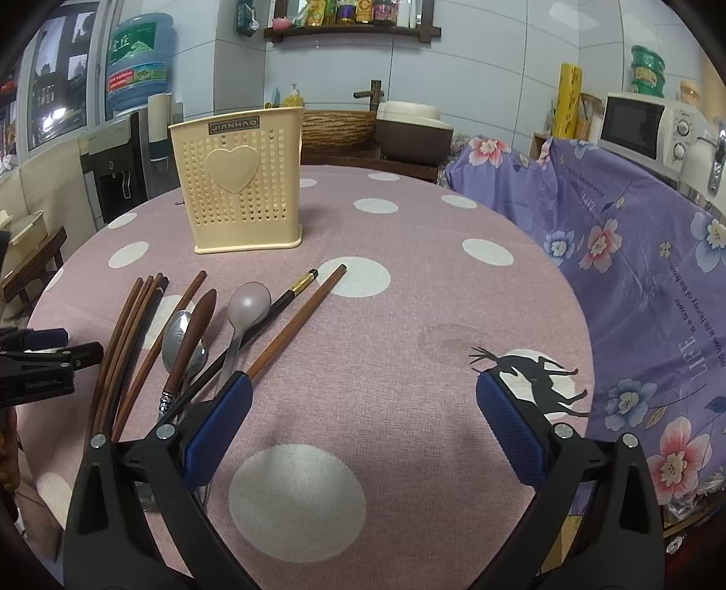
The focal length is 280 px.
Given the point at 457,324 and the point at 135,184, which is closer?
the point at 457,324

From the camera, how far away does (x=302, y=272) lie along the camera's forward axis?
269 mm

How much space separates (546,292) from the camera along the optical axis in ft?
0.89

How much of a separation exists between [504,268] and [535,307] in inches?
2.83

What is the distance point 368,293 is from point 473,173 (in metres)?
0.65

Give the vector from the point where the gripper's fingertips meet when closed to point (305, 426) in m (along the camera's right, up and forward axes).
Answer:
(-0.035, -0.041, 0.017)

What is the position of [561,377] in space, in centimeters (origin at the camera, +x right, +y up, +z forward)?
(16.0, -6.8, 17.6)

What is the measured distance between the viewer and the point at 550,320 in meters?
0.23

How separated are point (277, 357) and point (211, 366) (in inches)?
1.87

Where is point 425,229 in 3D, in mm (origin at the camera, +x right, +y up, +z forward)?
(85, 86, 368)

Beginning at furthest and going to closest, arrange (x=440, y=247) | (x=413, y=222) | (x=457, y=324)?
1. (x=413, y=222)
2. (x=440, y=247)
3. (x=457, y=324)

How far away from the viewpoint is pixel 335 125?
748mm

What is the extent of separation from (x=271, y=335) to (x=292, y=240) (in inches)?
5.50

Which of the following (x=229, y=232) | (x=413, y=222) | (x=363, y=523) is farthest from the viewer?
(x=413, y=222)

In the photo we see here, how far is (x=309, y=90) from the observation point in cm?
100.5

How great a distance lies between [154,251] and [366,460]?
35.3cm

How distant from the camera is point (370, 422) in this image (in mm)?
151

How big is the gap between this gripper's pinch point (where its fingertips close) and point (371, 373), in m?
0.05

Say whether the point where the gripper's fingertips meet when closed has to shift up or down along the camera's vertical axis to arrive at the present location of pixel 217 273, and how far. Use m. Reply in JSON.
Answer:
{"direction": "up", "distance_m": 0.057}

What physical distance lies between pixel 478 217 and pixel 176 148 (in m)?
0.45

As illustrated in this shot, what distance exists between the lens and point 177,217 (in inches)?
14.93

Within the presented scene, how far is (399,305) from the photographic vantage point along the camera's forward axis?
239mm

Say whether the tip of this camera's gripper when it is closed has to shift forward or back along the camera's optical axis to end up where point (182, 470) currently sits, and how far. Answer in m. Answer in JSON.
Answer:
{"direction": "back", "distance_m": 0.078}

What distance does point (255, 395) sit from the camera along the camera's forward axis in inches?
6.23

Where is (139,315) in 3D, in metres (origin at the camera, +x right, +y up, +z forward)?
(-0.201, -0.020, 0.190)

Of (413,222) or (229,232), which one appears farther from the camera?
(413,222)
